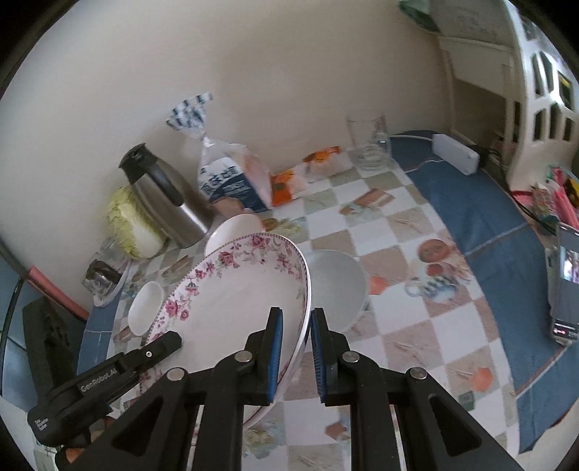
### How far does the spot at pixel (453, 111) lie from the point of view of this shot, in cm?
37.6

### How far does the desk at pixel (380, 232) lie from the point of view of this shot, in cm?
33.0

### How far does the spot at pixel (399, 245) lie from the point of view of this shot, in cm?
30.4

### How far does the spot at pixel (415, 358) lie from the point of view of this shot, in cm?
20.9

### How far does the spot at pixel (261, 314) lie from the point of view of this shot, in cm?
16.4

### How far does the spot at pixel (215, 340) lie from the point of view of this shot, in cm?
16.7

